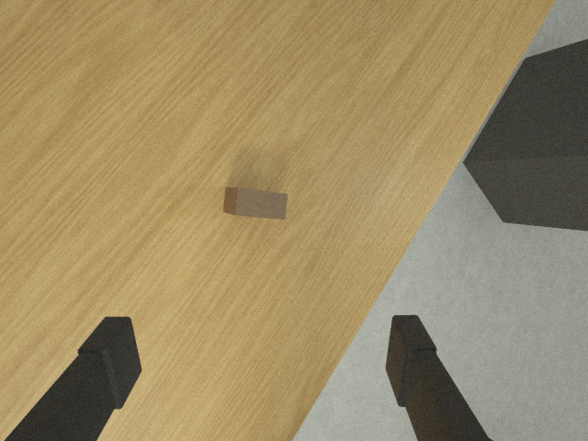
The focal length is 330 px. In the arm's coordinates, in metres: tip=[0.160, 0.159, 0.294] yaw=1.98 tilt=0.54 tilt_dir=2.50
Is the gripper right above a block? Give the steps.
Block: at (254, 203)
Going straight down, the gripper lands at: (173, 244)
Error right in the image ≈ 0.070 m
Error up in the image ≈ 0.041 m
Image right, in the arm's axes = (cos(yaw), sin(yaw)) = (cos(1.98), sin(1.98)) = (-0.398, 0.917)
Image up, in the arm's axes = (-sin(yaw), cos(yaw)) = (-0.917, -0.398)
Move = error right × image right + error up × image up = 0.070 × (-0.398, 0.917) + 0.041 × (-0.917, -0.398) = (-0.065, 0.048) m
Goal = tip + move = (0.160, 0.159) + (-0.065, 0.048) = (0.095, 0.207) m
Length of the move = √((-0.065)² + 0.048²) = 0.081 m
Lined up (within 0.02 m)? 0.081 ≥ 0.02, so no
